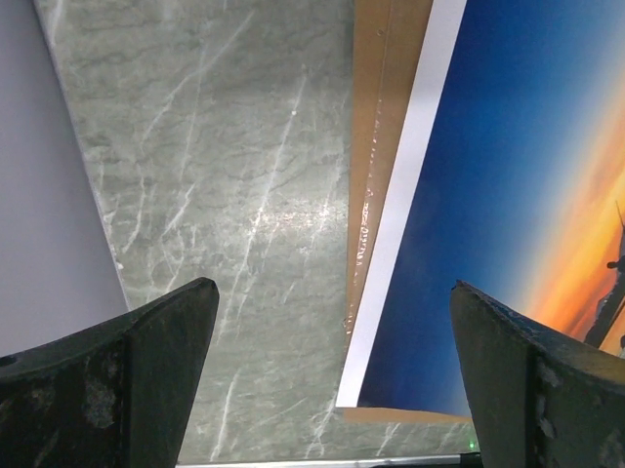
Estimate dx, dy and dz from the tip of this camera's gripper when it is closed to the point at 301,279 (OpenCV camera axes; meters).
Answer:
(-0.014, 0.012, 0.137)

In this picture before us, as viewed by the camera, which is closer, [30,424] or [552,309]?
[30,424]

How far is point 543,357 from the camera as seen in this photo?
0.249ft

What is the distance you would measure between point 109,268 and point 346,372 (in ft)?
0.594

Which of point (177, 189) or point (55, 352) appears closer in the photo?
point (55, 352)

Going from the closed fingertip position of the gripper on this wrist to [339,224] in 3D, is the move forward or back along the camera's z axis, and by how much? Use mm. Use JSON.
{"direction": "forward", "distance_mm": 118}

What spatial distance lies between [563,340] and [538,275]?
0.683 feet

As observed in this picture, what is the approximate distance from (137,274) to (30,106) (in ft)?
0.374

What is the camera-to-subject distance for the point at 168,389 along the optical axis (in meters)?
0.112

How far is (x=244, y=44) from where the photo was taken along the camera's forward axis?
8.87 inches

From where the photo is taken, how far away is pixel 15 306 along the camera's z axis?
23.0 centimetres

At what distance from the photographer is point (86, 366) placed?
0.262ft

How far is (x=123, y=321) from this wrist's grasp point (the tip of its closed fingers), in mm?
68

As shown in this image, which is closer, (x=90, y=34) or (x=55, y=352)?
(x=55, y=352)

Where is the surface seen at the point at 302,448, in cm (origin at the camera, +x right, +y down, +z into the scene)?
(-0.8, 18.3, 35.9)

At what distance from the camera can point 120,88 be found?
0.784ft

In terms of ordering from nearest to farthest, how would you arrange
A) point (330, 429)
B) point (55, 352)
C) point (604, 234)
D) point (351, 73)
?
point (55, 352)
point (351, 73)
point (604, 234)
point (330, 429)

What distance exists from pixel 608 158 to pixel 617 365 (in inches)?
8.44

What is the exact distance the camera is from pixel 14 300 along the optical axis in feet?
0.755

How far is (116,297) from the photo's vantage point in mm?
300

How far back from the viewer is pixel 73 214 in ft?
0.881

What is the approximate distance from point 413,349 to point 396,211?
0.365ft

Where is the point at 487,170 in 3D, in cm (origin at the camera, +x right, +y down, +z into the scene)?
(10.4, -3.8, 24.2)

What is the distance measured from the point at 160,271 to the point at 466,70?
8.88 inches

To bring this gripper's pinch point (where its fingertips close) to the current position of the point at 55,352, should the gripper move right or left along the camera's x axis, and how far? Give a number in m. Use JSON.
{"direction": "left", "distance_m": 0.057}

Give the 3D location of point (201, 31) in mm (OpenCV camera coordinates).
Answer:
(-57, -105, 224)

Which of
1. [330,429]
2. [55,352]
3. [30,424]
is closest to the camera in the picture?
[30,424]
